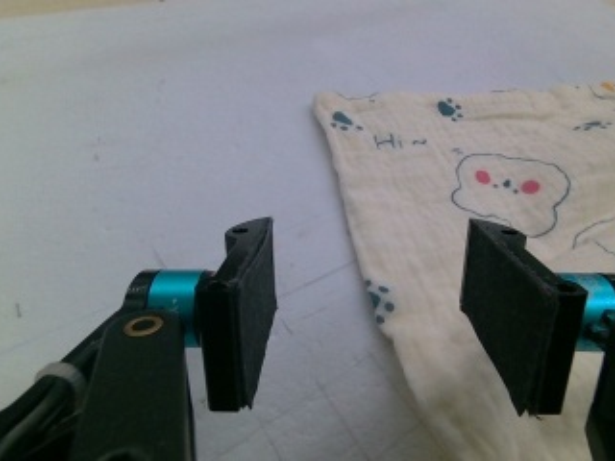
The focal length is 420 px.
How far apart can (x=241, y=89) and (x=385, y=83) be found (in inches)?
3.25

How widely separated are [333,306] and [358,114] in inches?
4.53

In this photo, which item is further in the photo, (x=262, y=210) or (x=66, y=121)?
(x=66, y=121)

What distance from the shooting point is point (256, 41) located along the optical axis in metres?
0.254

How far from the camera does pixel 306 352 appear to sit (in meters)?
0.131

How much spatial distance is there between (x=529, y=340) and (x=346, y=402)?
0.064 metres

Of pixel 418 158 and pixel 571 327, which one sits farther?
pixel 418 158

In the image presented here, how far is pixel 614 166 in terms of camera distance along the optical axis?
0.675 ft

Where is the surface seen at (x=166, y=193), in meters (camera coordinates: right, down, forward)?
(-0.055, -0.015, 0.167)

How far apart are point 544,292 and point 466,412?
6.9 cm

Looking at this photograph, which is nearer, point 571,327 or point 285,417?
point 571,327

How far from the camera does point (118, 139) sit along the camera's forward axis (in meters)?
0.185

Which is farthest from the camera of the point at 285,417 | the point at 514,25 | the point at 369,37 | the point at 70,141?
the point at 514,25

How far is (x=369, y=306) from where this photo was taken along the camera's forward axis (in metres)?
0.143

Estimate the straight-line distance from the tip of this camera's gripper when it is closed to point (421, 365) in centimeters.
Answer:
4.5

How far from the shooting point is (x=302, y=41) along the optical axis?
10.21 inches

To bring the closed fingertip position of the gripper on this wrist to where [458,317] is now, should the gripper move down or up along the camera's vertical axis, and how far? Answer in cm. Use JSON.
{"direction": "down", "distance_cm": 2.3}

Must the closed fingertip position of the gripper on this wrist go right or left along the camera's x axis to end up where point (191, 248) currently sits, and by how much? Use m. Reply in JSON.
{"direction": "left", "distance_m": 0.057}

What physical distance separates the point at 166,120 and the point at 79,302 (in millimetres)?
97

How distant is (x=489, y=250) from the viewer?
0.092 meters

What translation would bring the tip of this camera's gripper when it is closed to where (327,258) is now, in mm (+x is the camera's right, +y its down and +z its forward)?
(-8, 3, 42)

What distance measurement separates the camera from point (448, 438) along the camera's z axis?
0.117 meters

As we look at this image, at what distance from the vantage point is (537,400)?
7.2cm

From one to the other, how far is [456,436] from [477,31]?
28.9cm

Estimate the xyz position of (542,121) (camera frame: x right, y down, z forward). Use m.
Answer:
(0.135, -0.062, 0.232)

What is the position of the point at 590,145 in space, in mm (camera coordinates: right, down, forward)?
(154, -47, 218)

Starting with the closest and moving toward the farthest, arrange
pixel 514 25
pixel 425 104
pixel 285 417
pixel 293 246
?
pixel 285 417, pixel 293 246, pixel 425 104, pixel 514 25
